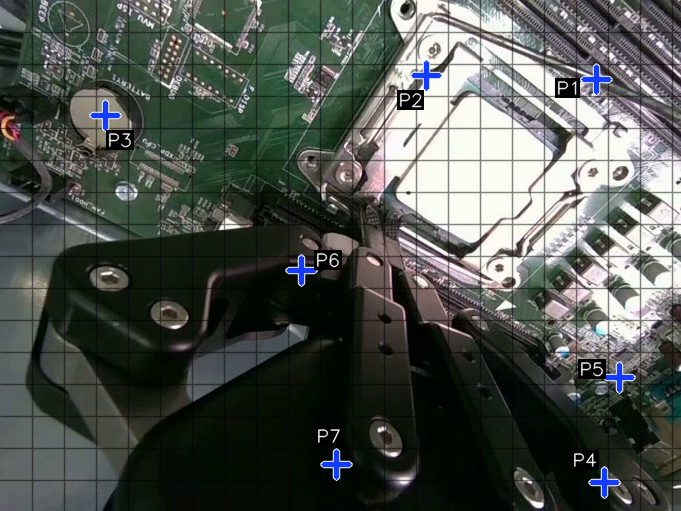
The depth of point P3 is 135 millimeters.
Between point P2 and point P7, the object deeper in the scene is point P2.
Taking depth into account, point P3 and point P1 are 155 millimeters apart.
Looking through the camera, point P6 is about 107 millimeters away.
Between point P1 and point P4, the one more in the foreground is point P4.
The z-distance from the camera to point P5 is 200 millimeters.
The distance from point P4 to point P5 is 154 millimeters.
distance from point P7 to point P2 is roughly 110 millimeters
